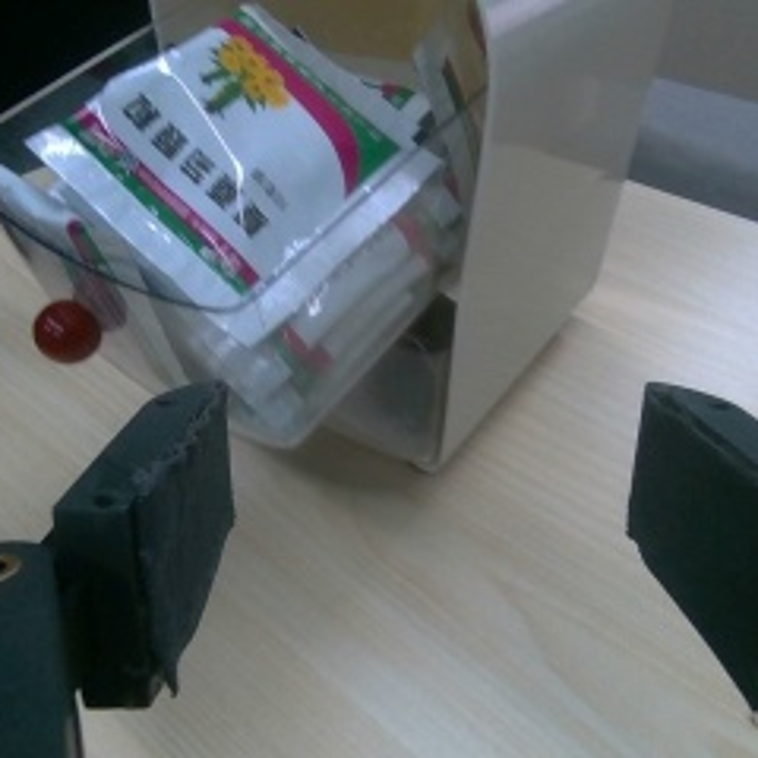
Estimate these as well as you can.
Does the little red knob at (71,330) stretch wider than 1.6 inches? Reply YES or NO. NO
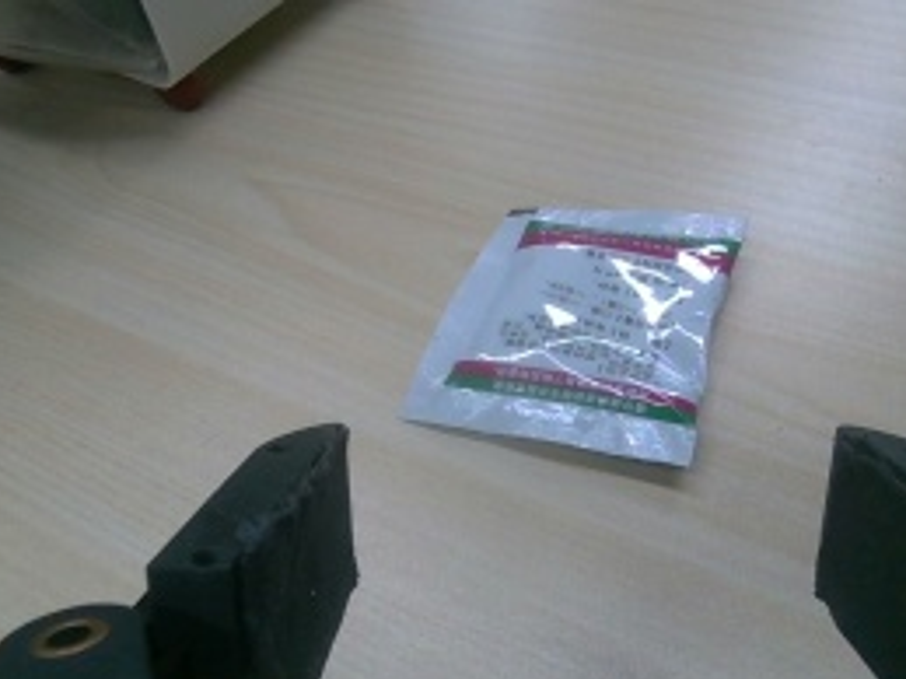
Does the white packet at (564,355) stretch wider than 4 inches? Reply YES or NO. NO
